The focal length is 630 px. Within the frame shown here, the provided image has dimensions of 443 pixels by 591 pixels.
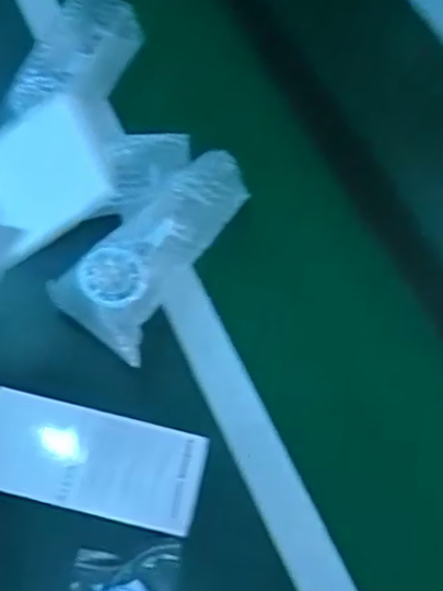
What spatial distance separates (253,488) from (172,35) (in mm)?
527

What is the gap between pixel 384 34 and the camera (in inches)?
24.31

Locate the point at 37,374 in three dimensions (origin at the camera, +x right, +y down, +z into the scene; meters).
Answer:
(-0.170, 0.073, 0.573)

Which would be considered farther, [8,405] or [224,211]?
[224,211]

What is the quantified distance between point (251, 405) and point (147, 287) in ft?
0.49

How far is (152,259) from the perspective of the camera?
535 mm

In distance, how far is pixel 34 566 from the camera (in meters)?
0.57

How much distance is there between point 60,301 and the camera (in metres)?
0.54

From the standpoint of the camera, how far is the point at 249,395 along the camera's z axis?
594mm

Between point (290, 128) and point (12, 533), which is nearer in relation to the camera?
point (12, 533)

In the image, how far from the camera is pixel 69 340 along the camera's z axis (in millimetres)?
573

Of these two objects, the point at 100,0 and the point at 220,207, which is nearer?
the point at 220,207

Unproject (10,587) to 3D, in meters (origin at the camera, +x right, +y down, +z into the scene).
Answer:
(-0.189, 0.259, 0.560)

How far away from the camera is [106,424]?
1.558 ft

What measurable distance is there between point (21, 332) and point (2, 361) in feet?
0.11

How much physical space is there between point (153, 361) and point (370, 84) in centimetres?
38.0

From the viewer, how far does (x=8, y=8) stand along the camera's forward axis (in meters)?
0.68

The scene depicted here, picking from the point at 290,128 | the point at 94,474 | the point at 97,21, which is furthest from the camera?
the point at 290,128

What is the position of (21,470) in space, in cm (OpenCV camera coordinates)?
(-14.7, 12.8, 45.8)

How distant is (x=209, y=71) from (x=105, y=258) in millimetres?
364

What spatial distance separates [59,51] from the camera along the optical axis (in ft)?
2.05

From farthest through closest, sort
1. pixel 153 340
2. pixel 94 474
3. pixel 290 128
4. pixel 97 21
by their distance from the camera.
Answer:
1. pixel 290 128
2. pixel 97 21
3. pixel 153 340
4. pixel 94 474

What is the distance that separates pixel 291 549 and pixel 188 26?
1.862 feet
